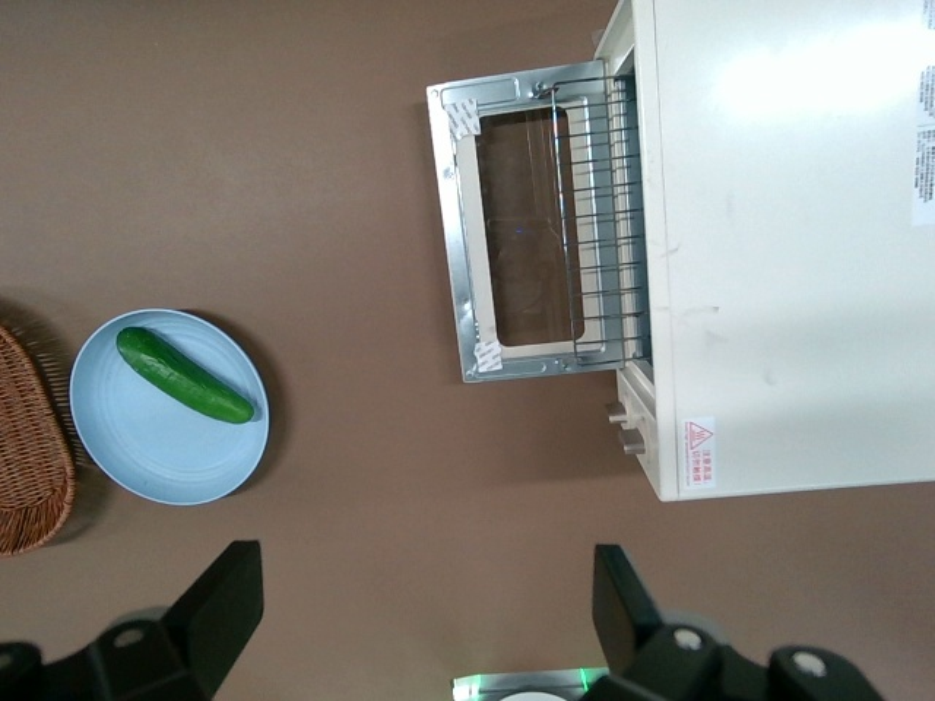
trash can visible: no
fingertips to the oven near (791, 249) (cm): 32.8
